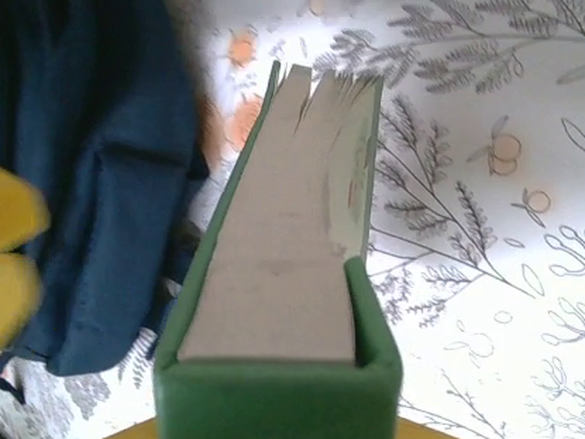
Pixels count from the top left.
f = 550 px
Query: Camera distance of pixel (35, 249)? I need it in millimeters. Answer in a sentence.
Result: Pixel (35, 249) sits 280 millimeters from the camera.
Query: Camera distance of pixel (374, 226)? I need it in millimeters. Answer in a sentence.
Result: Pixel (374, 226) sits 223 millimeters from the camera.
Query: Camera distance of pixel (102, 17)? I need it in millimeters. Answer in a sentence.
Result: Pixel (102, 17) sits 270 millimeters from the camera.
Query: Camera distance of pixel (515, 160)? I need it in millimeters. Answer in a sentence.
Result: Pixel (515, 160) sits 184 millimeters from the camera.
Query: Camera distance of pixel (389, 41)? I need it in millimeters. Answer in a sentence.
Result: Pixel (389, 41) sits 209 millimeters from the camera.
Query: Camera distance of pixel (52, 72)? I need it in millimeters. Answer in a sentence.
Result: Pixel (52, 72) sits 251 millimeters from the camera.
